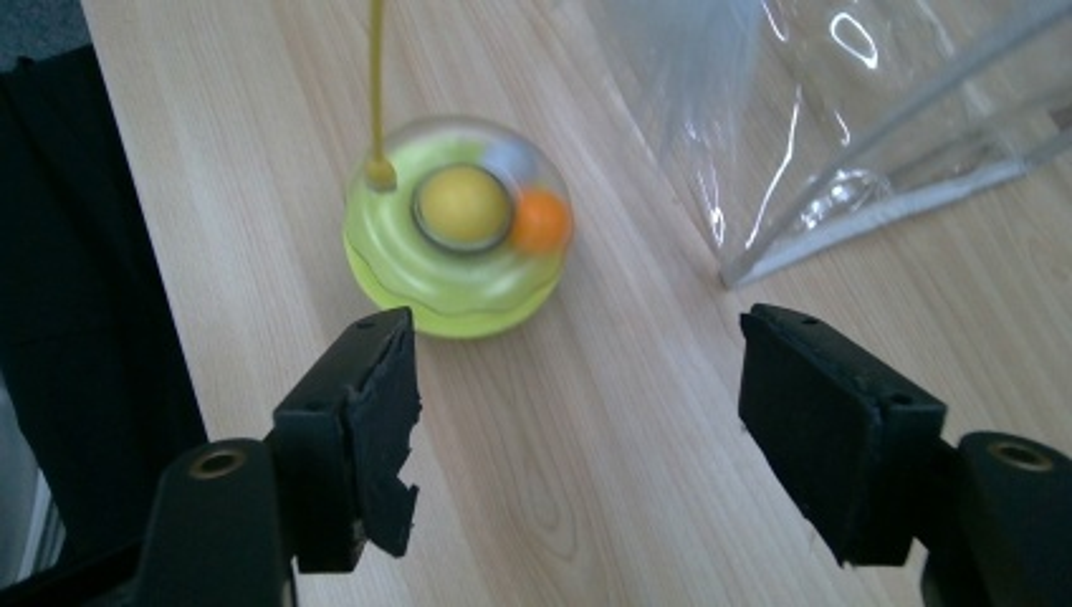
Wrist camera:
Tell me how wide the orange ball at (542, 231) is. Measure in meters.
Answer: 0.023
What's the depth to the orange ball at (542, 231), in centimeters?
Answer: 20.3
